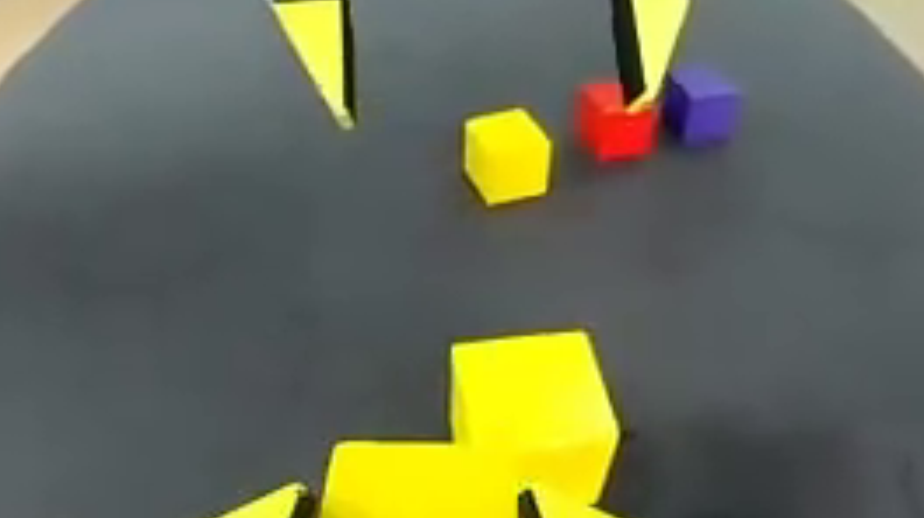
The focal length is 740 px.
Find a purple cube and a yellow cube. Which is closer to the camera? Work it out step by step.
Purple cube: pixel (694, 103), depth ≈ 37.0 cm
Yellow cube: pixel (533, 407), depth ≈ 14.8 cm
Depths: 14.8 < 37.0
Closer to the camera: yellow cube
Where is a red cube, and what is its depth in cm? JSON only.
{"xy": [617, 131], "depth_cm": 36.5}
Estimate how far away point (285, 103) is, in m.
0.418
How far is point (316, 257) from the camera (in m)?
0.318
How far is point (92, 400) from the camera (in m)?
0.253
